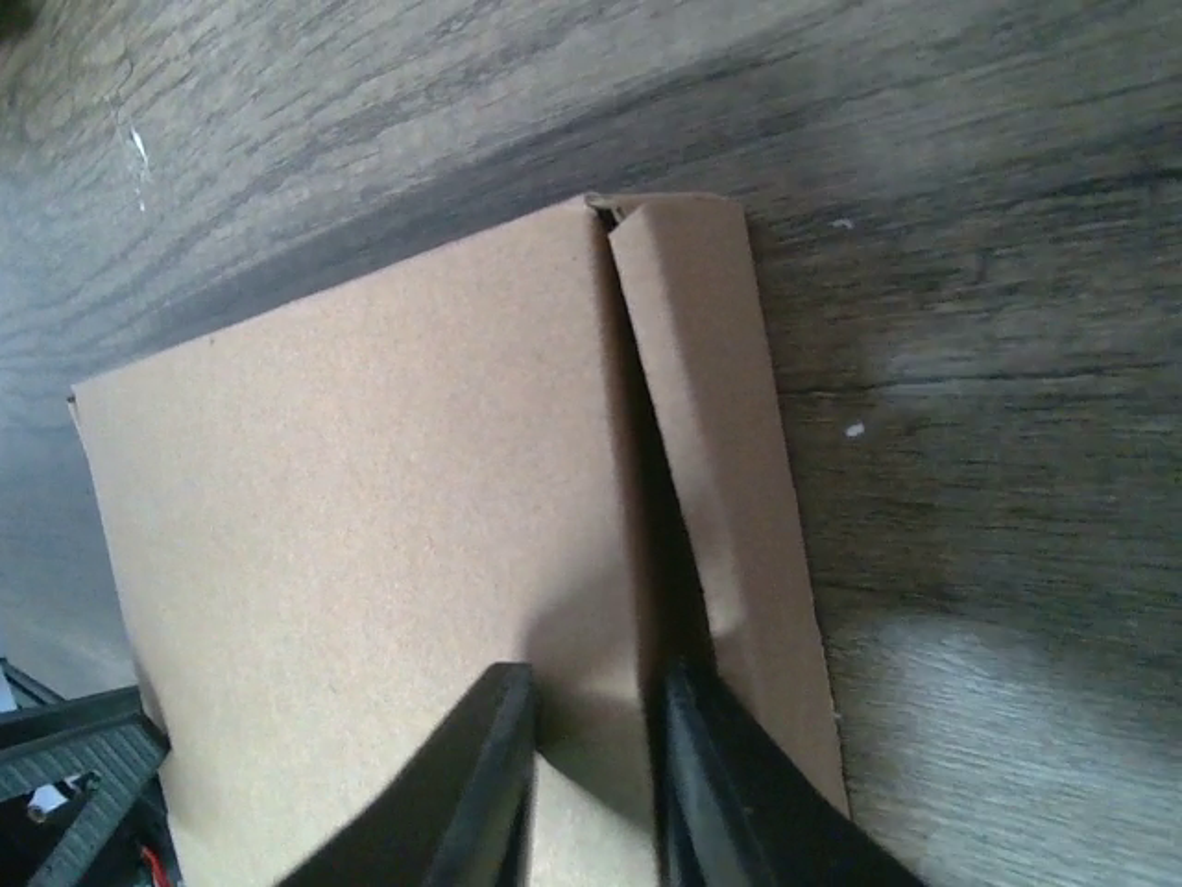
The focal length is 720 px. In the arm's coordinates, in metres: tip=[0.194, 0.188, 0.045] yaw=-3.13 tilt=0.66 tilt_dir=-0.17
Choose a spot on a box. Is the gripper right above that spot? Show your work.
Box: at (462, 461)
Where the gripper would land: (599, 703)
Gap right in the image: about -0.023 m
Gap up in the image: about 0.030 m
Image right, in the arm's axes = (cos(yaw), sin(yaw)) = (cos(-3.13), sin(-3.13)) = (-1.000, -0.012)
Image up, in the arm's axes = (-sin(yaw), cos(yaw)) = (0.012, -1.000)
Move = gap right * image right + gap up * image up = -0.023 * (-1.000, -0.012) + 0.030 * (0.012, -1.000) = (0.023, -0.030) m
Goal = tip + move = (0.194, 0.188) + (0.023, -0.030) = (0.217, 0.158) m
Length of the move = sqrt(0.023^2 + (-0.030)^2) = 0.038 m
Lined up (within 0.02 m)? 0.038 >= 0.02, so no
